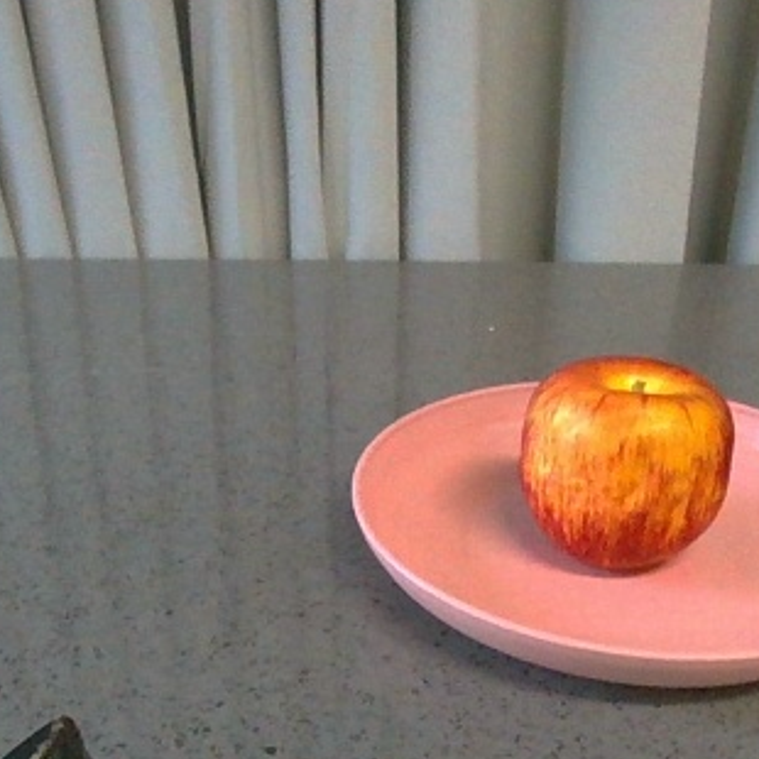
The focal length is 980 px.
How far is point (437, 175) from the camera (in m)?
0.681
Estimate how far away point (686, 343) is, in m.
0.574
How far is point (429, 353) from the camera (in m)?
0.552
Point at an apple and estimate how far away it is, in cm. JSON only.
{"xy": [625, 461], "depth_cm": 30.3}
